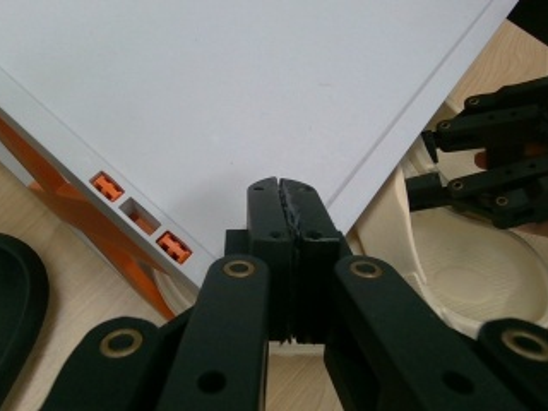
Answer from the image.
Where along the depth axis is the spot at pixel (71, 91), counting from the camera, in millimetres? 114 mm.
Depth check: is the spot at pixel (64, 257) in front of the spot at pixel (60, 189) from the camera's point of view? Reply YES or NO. NO.
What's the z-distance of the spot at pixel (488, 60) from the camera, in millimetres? 444 mm.
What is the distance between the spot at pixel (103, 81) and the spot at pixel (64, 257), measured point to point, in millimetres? 179 mm.
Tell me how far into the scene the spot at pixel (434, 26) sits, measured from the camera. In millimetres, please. 167 mm.
